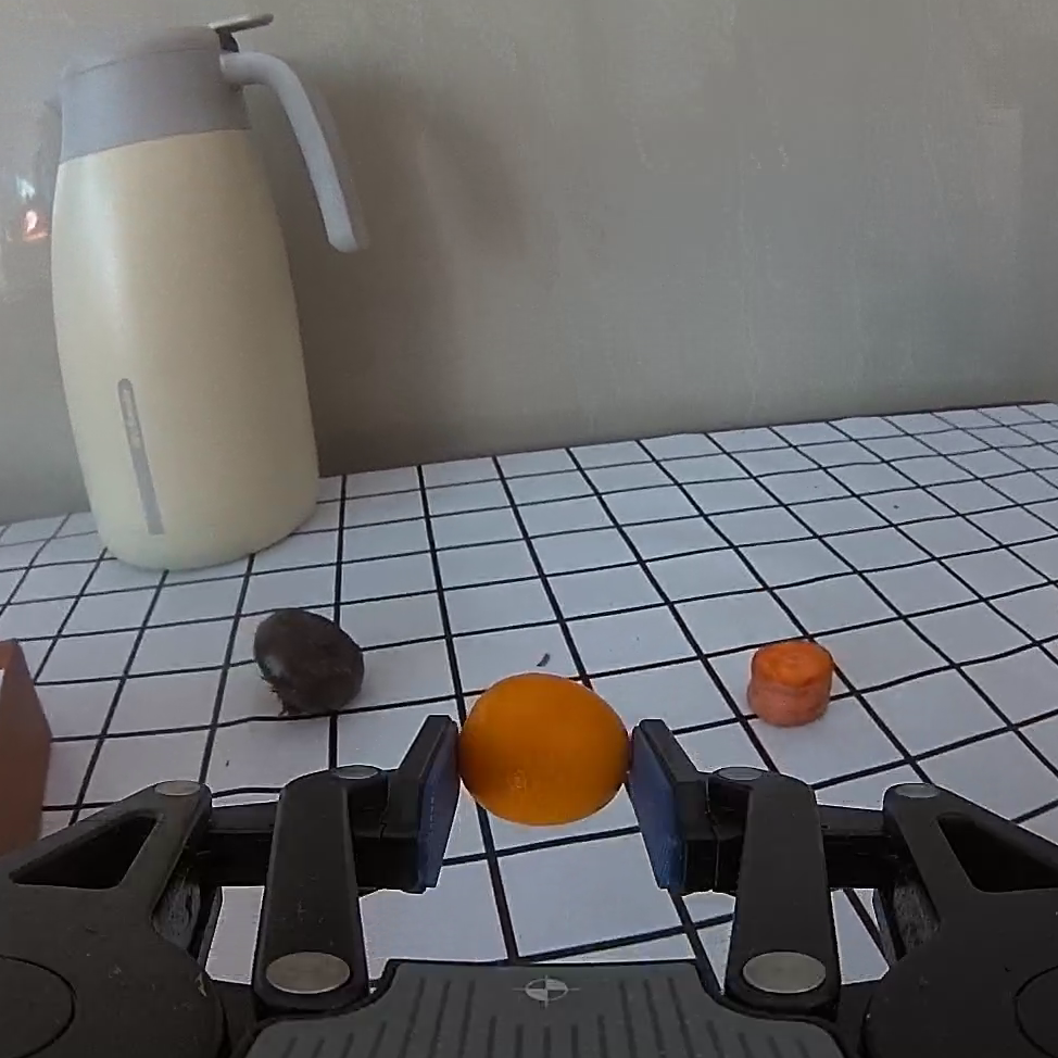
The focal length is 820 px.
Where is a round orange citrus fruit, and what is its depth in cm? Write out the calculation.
Pixel: (544, 751)
Edge pixels: (544, 672), (544, 825)
Apparent size = 825 - 672 = 153 px
True size ≈ 2.8 cm
Distance from the camera = focal length × true size / apparent size = 820 × 2.8 / 153 = 15.0 cm
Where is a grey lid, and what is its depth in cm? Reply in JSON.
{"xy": [164, 84], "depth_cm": 30.4}
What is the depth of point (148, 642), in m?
0.335
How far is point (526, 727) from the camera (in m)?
0.141
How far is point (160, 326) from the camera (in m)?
0.341
